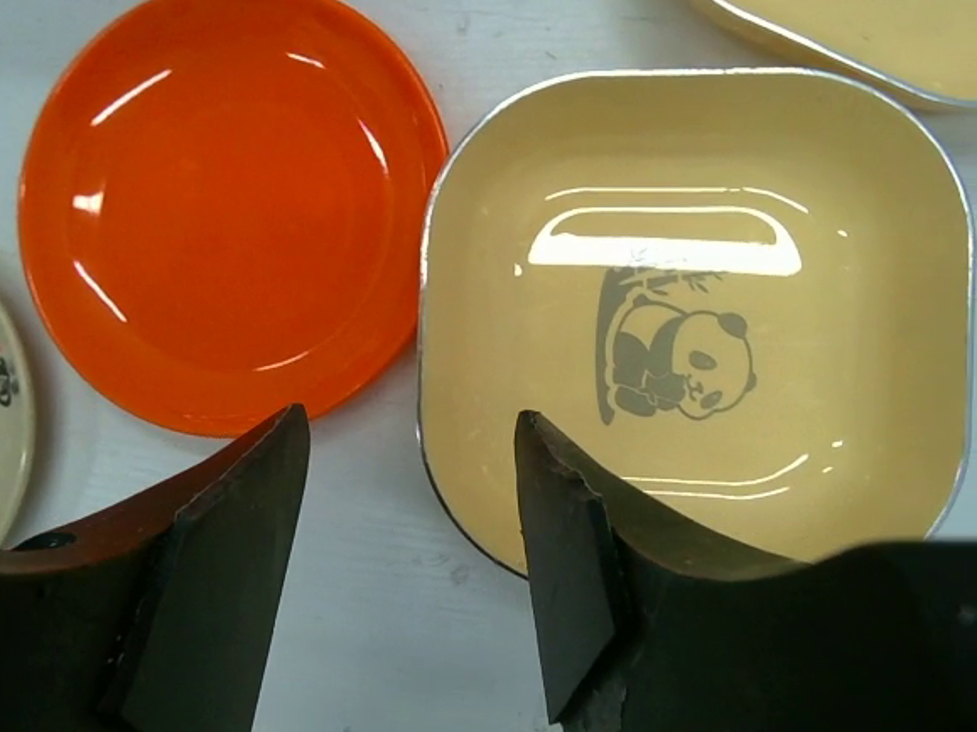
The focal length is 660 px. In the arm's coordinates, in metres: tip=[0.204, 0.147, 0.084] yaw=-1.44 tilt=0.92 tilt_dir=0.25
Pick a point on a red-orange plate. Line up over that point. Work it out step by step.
Red-orange plate: pixel (226, 193)
Where the gripper would land: (443, 414)
Error right in the image ≈ -0.079 m
Error up in the image ≈ 0.074 m
Image right, in the arm's axes = (cos(yaw), sin(yaw)) = (cos(-1.44), sin(-1.44)) = (0.130, -0.991)
Image up, in the arm's axes = (-sin(yaw), cos(yaw)) = (0.991, 0.130)
Move = error right × image right + error up × image up = -0.079 × (0.130, -0.991) + 0.074 × (0.991, 0.130) = (0.063, 0.088) m
New position = tip + move = (0.204, 0.147) + (0.063, 0.088) = (0.267, 0.235) m
Distance to move = √(0.063² + 0.088²) = 0.108 m
Lined up to begin with (within 0.02 m)? 0.108 ≥ 0.02, so no
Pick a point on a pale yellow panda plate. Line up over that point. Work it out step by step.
Pale yellow panda plate: pixel (707, 311)
Where the gripper would land: (443, 414)
Error right in the image ≈ 0.081 m
Error up in the image ≈ 0.033 m
Image right, in the arm's axes = (cos(yaw), sin(yaw)) = (cos(-1.44), sin(-1.44)) = (0.130, -0.991)
Image up, in the arm's axes = (-sin(yaw), cos(yaw)) = (0.991, 0.130)
Move = error right × image right + error up × image up = 0.081 × (0.130, -0.991) + 0.033 × (0.991, 0.130) = (0.043, -0.076) m
New position = tip + move = (0.204, 0.147) + (0.043, -0.076) = (0.247, 0.071) m
Distance to move = √(0.043² + (-0.076)²) = 0.087 m
Lined up to begin with (within 0.02 m)? 0.087 ≥ 0.02, so no
